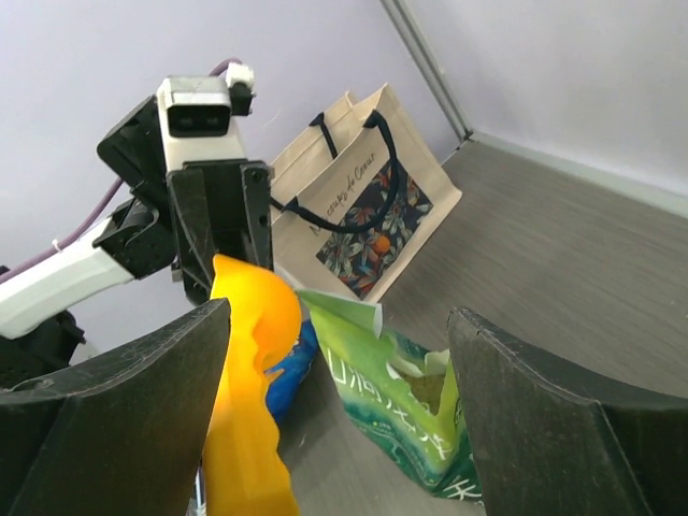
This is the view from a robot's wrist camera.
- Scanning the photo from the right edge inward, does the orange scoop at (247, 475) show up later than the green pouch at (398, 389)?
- Yes.
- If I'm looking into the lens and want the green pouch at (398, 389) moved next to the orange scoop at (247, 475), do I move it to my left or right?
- Right.
